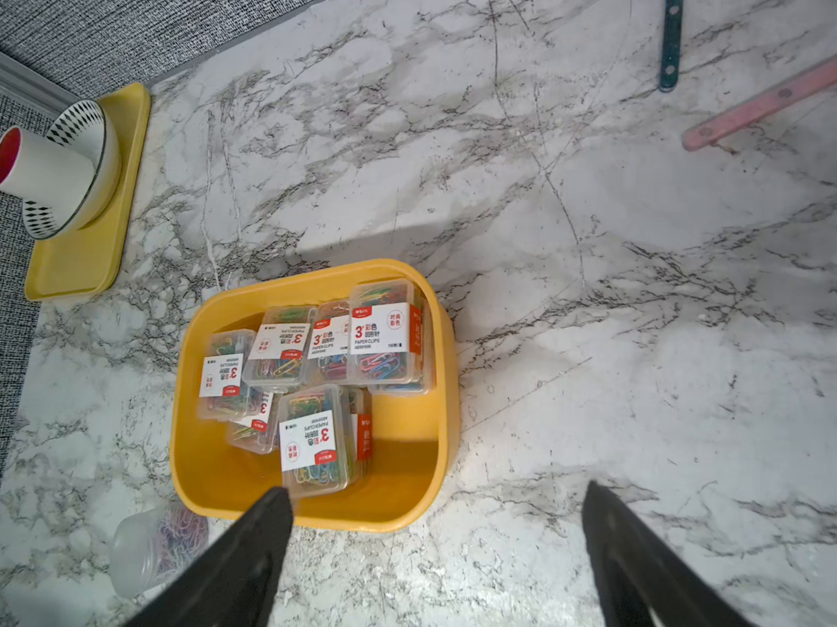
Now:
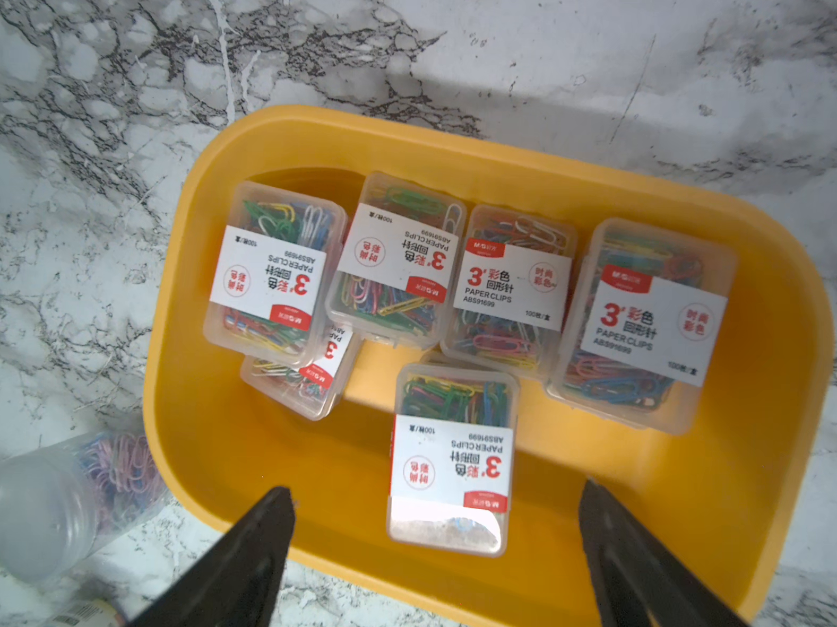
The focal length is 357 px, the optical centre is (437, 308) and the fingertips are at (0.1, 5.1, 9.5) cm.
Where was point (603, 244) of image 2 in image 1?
[357, 299]
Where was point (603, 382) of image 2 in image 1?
[376, 369]
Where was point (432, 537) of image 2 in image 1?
[310, 489]
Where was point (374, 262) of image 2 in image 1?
[265, 350]
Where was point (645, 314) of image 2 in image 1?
[372, 325]
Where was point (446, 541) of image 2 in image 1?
[318, 489]
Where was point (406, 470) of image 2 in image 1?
[287, 452]
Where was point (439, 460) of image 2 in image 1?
[300, 440]
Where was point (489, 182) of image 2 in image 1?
[322, 291]
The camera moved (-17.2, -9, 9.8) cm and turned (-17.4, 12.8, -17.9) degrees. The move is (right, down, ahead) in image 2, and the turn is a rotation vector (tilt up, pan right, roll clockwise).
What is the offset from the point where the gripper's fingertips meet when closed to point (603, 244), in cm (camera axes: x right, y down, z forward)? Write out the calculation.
Match in image 1: (357, 299)
Lens distortion: small
Corrected for the turn = (357, 299) rotated by (17.4, -12.8, 17.9) degrees = (285, 139)
Disparity in x = 285 − 603 = -318 px
Pixels from centre = 285 − 437 = -152 px
Depth = (focal length × move right − pixels from centre × move ahead) ÷ disparity = (357 × (-17.2) − (-152) × 9.8) ÷ (-318) = (-6140.4 − (-1489.6)) ÷ (-318) = -4650.8 ÷ (-318) = 14.6 cm
Right of the camera ≈ 6.8 cm
Down from the camera ≈ -2.4 cm
Offset = (right, down, depth) − fingertips = (6.8, -2.4, 14.6) − (0.1, 5.1, 9.5) = (6.7, -7.5, 5.1) cm
Is that point where the fingertips would close? no
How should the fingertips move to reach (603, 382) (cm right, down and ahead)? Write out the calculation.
Match in image 1: (376, 369)
Lens distortion: small
Corrected for the turn = (376, 369) rotated by (17.4, -12.8, 17.9) degrees = (290, 225)
Disparity in x = 290 − 603 = -313 px
Pixels from centre = 290 − 437 = -147 px
Depth = (focal length × move right − pixels from centre × move ahead) ÷ disparity = (357 × (-17.2) − (-147) × 9.8) ÷ (-313) = (-6140.4 − (-1440.6)) ÷ (-313) = -4699.8 ÷ (-313) = 15.0 cm
Right of the camera ≈ 7.0 cm
Down from the camera ≈ 2.9 cm
Offset = (right, down, depth) − fingertips = (7.0, 2.9, 15.0) − (0.1, 5.1, 9.5) = (6.9, -2.2, 5.5) cm
Is that point where the fingertips would close? no
